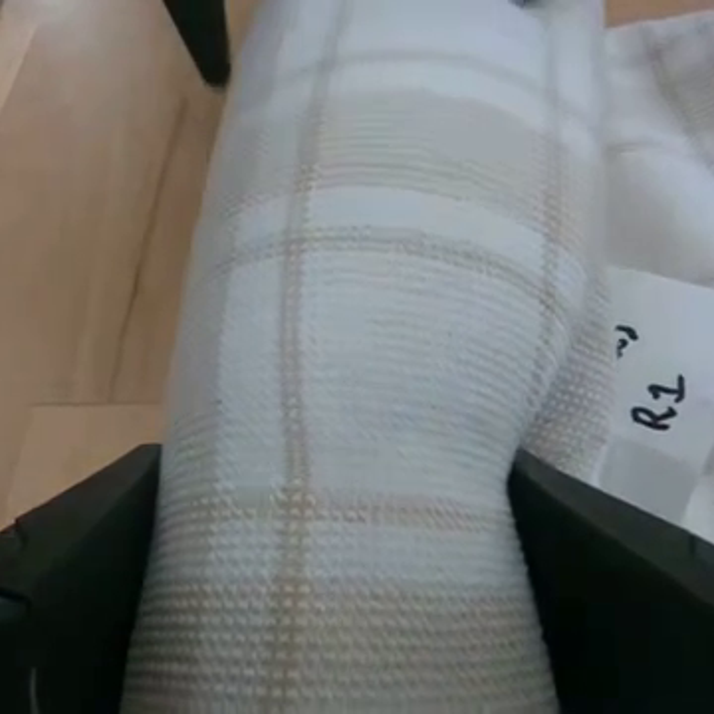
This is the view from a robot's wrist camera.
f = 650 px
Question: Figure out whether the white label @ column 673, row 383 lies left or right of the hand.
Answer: Right

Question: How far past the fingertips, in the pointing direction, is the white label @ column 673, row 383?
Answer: 26 millimetres

